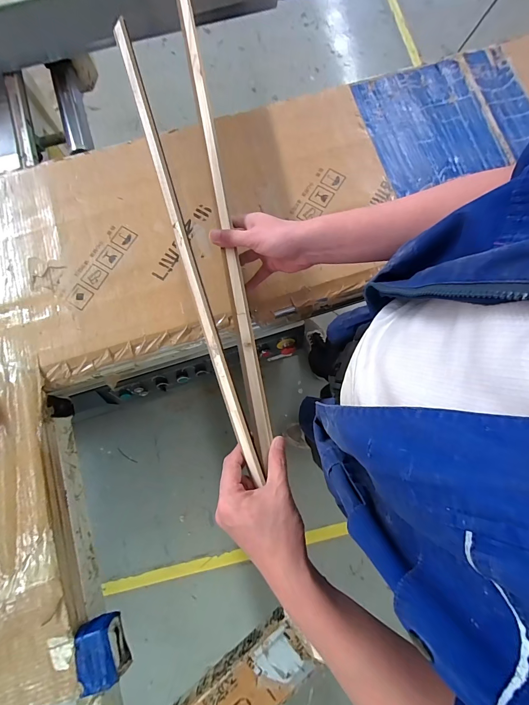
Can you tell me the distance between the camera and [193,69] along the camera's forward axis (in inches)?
18.72

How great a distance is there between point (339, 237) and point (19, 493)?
57.7 centimetres

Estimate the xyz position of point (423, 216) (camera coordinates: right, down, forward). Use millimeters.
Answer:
(173, -148, 339)

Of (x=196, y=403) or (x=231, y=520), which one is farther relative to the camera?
(x=196, y=403)

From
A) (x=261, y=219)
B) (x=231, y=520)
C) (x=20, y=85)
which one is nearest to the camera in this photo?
(x=231, y=520)

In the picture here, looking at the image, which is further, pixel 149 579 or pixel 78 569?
pixel 149 579

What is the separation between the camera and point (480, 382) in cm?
19.4

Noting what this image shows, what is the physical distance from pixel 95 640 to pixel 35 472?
24.7cm

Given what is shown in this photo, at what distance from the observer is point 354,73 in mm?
1705

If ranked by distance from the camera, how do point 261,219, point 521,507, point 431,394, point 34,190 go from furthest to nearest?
point 34,190
point 261,219
point 431,394
point 521,507

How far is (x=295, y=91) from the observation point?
5.699ft

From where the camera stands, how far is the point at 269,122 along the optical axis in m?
0.58

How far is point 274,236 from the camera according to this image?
1.255ft

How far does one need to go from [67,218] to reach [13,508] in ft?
1.56

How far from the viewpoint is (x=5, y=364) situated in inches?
19.82

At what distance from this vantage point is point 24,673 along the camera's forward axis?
0.43 metres

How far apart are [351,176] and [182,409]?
1151 mm

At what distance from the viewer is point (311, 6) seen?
5.632 feet

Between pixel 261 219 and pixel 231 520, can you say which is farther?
pixel 261 219

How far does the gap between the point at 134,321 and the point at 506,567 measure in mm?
520

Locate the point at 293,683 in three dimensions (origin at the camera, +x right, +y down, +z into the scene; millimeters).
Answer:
(39, 453, 428)

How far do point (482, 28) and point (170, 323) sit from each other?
260.7 cm

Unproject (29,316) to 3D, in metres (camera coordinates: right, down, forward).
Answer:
(-0.389, -0.060, 0.518)
